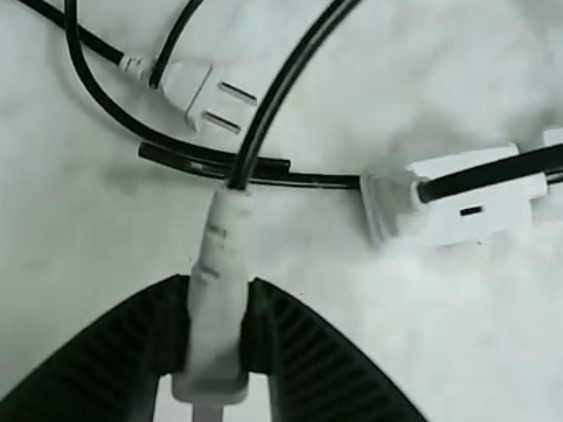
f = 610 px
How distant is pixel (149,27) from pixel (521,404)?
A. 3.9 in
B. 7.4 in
B
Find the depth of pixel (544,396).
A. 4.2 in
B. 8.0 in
B
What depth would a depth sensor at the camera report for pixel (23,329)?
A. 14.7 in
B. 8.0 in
B
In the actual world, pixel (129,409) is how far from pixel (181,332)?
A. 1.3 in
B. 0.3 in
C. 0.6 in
A
